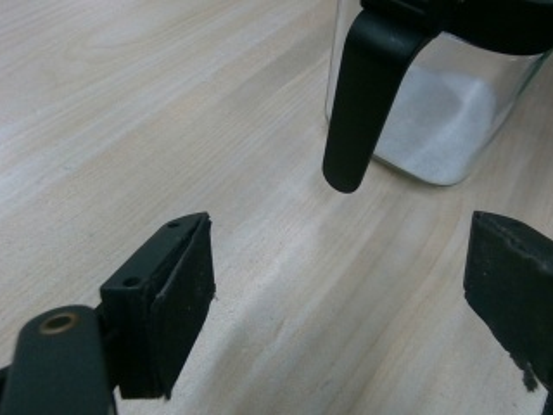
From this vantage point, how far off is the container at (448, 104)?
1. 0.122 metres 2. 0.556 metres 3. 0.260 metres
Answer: 1
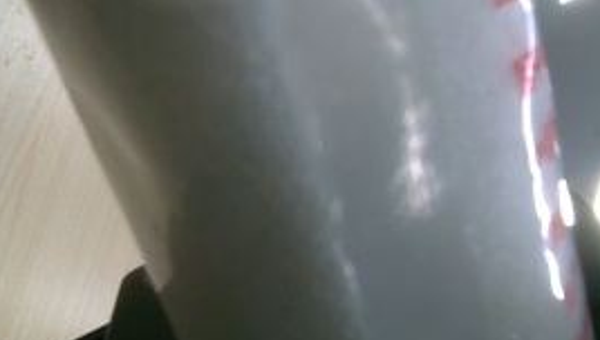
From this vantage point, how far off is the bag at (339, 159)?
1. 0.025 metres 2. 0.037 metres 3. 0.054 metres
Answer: 3
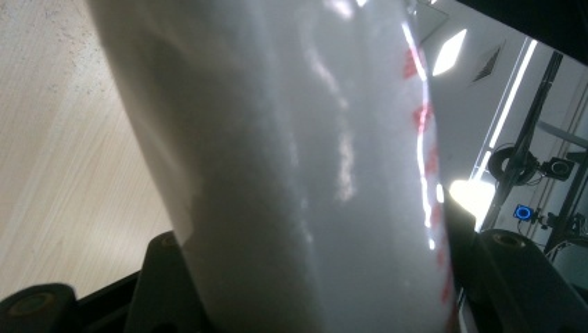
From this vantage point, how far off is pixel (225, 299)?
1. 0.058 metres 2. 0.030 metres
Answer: 1
